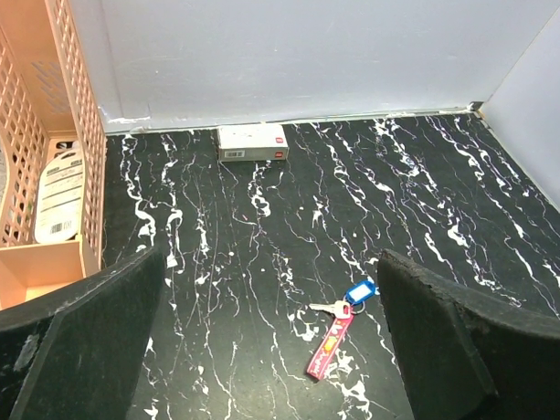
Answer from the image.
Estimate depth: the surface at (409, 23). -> That's 0.621 m.
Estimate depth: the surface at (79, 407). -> That's 0.084 m.
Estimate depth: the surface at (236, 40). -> That's 0.560 m.
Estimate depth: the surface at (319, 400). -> That's 0.399 m.
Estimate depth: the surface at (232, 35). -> That's 0.551 m.
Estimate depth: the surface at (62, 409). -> That's 0.079 m.
